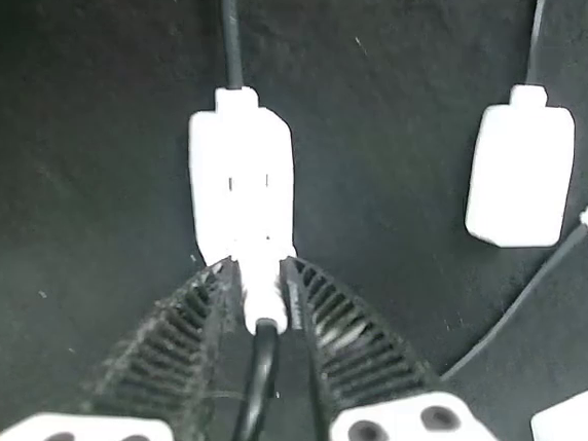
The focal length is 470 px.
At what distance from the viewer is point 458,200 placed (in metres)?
0.18

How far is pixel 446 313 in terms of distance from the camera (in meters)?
0.20

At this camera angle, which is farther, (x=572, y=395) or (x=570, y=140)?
(x=572, y=395)

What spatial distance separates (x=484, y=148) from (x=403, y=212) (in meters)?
0.04

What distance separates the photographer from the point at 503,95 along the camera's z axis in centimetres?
17.3

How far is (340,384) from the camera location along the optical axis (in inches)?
3.46

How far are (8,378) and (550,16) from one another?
9.11 inches

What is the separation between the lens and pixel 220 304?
11.2 cm

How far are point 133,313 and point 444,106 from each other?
0.13 metres

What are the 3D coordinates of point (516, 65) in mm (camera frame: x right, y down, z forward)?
(81, -57, 170)

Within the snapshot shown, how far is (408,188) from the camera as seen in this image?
0.18 meters

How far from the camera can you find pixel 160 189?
0.509 ft

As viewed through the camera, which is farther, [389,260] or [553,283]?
[553,283]

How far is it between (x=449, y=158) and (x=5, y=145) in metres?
0.15

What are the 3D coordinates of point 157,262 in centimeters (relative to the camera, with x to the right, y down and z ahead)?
(-4.8, 1.5, 16.4)

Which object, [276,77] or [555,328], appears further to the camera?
[555,328]

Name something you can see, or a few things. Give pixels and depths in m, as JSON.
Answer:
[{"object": "white plug", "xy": [263, 305], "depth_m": 0.124}, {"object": "outlet socket", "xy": [242, 176], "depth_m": 0.145}, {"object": "counter", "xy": [83, 125], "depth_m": 0.143}]

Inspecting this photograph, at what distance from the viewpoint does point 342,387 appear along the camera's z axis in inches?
3.45
